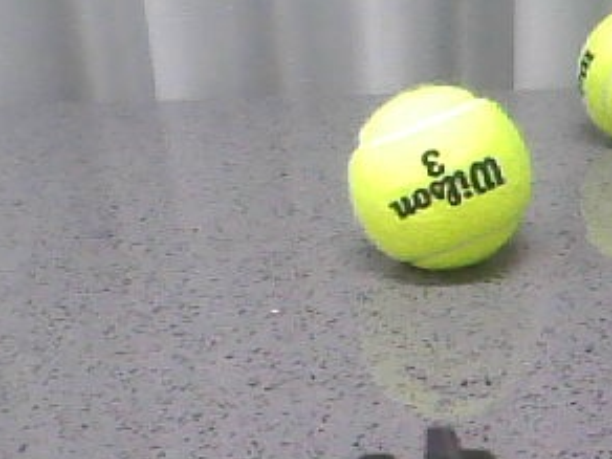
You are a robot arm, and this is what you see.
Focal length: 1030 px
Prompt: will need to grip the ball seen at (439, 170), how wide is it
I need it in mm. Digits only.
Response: 66

